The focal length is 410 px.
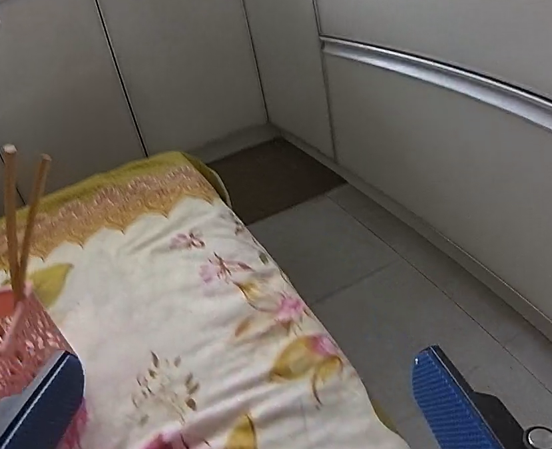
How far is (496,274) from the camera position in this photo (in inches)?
24.95

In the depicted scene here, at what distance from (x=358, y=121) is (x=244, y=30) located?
0.521 m

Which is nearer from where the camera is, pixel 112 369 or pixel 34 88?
pixel 112 369

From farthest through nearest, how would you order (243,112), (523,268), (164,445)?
(243,112), (523,268), (164,445)

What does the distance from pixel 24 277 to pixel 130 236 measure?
0.723 ft

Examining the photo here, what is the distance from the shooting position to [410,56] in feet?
2.033

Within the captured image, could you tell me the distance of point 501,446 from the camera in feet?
0.217

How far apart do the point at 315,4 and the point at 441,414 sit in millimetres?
869

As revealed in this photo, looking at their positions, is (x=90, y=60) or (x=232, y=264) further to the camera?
(x=90, y=60)

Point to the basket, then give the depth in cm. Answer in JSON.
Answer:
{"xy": [10, 354], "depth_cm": 24.6}

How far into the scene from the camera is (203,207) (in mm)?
522

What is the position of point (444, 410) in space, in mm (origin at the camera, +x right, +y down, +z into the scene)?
(43, 46, 90)

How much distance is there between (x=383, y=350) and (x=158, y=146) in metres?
0.874

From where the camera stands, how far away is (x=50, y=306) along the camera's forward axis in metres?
0.416

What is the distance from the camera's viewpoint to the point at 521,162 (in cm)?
50.0

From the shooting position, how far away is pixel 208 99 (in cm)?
119.1

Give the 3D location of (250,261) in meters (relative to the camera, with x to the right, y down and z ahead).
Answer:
(-0.027, 0.039, 0.433)

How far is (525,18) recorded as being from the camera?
1.280 ft
